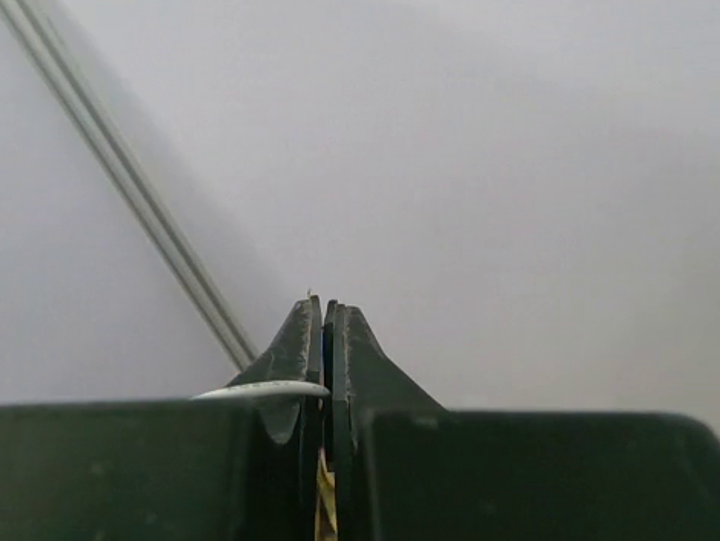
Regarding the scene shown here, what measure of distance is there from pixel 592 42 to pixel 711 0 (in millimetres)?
60

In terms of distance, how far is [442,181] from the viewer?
457 mm

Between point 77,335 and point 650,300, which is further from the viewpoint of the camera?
point 77,335

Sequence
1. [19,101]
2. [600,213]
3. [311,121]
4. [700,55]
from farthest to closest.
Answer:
[19,101] → [311,121] → [600,213] → [700,55]

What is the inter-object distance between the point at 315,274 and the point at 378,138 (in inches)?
8.15

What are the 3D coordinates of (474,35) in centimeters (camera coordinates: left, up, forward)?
(-7.1, 14.6, 36.9)

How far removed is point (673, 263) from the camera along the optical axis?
39.3 centimetres

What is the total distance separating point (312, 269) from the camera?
628mm

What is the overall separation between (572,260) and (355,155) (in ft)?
0.617

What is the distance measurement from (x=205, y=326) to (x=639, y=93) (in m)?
0.608

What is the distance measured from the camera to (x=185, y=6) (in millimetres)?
489

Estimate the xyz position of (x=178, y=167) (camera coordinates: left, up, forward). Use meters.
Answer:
(0.201, 0.114, 0.650)

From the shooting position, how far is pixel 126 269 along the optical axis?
2.323 feet

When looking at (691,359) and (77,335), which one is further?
(77,335)

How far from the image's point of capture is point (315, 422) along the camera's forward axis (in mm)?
80

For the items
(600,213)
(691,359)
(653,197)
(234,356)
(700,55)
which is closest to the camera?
(700,55)

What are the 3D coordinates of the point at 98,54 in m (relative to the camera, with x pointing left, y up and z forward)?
(0.269, 0.223, 0.597)

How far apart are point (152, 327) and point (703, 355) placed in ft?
1.924

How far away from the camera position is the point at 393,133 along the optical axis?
45.4cm

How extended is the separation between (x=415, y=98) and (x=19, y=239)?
1.486 ft

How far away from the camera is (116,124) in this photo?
661mm

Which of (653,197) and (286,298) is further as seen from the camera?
(286,298)

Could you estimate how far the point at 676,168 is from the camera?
1.157ft
